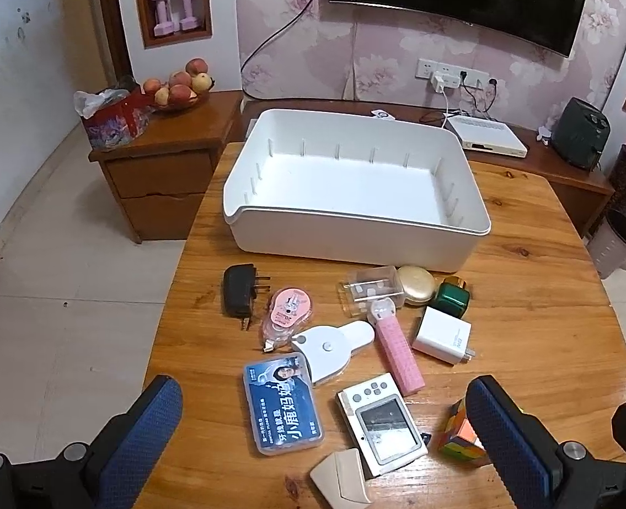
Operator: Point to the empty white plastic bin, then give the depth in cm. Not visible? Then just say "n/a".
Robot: (353, 189), 49.8 cm
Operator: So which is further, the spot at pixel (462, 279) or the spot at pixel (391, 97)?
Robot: Measured from the camera, the farther of the spot at pixel (462, 279) and the spot at pixel (391, 97) is the spot at pixel (391, 97).
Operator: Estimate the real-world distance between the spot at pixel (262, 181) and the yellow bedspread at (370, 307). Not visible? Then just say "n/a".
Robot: n/a
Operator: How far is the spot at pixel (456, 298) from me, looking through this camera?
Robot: The scene depth at the spot at pixel (456, 298) is 33.7 cm.
